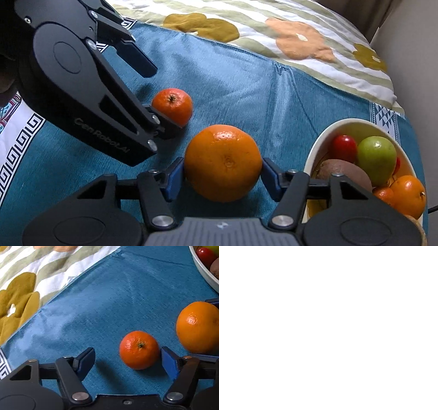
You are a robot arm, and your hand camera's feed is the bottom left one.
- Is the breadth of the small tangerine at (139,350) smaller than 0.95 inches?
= no
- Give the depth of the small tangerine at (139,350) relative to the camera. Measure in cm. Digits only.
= 14.3
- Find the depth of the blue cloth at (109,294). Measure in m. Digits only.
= 0.206
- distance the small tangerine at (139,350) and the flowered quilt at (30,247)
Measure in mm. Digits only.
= 693
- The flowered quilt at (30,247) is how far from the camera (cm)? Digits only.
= 56.5
